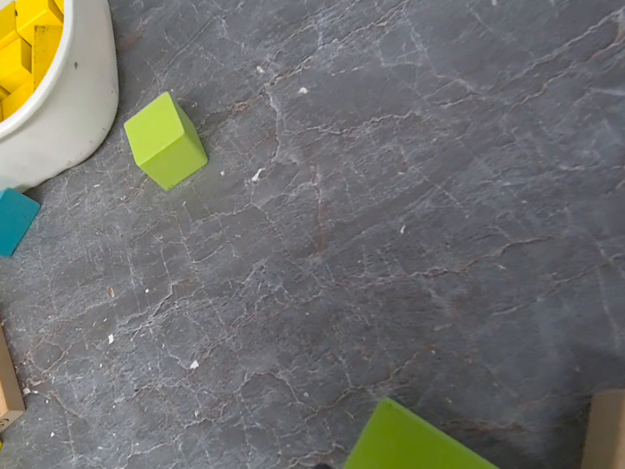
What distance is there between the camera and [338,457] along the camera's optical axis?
182 mm

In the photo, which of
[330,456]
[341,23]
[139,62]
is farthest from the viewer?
[139,62]

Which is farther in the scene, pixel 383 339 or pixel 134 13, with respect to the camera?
pixel 134 13

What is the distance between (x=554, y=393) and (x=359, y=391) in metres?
0.062

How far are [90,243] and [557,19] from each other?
0.801 feet

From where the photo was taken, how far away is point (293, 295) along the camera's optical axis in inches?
8.13

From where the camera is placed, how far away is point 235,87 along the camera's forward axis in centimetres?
25.1

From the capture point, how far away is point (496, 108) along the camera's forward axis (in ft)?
0.712

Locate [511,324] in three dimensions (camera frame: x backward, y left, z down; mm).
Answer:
(-189, -69, 32)

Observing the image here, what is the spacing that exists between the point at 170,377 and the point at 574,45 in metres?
0.217

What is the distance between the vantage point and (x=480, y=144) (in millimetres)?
213

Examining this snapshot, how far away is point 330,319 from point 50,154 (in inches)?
7.16

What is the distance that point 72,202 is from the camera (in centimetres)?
25.2

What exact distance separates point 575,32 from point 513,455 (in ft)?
0.515

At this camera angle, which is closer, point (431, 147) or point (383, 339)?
point (383, 339)

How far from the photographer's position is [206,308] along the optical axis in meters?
0.212

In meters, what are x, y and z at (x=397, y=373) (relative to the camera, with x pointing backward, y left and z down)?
(-0.188, -0.031, 0.052)

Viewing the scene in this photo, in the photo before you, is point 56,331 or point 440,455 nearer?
point 440,455

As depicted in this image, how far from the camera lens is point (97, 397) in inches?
8.19

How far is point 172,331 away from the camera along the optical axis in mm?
212

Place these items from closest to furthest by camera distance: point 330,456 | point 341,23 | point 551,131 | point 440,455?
point 440,455, point 330,456, point 551,131, point 341,23

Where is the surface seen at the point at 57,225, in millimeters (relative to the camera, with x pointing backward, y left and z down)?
(-250, 163, -7)

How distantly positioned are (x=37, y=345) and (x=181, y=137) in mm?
146
